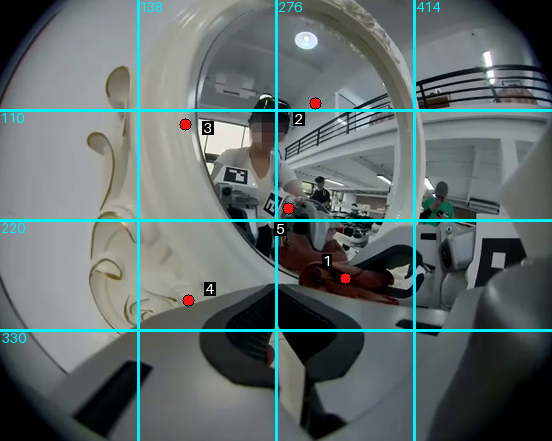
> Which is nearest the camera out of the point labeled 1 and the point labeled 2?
the point labeled 1
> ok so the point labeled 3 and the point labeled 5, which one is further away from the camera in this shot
the point labeled 5
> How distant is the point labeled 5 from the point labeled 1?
199mm
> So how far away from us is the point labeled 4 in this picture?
107mm
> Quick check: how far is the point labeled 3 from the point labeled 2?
6046mm
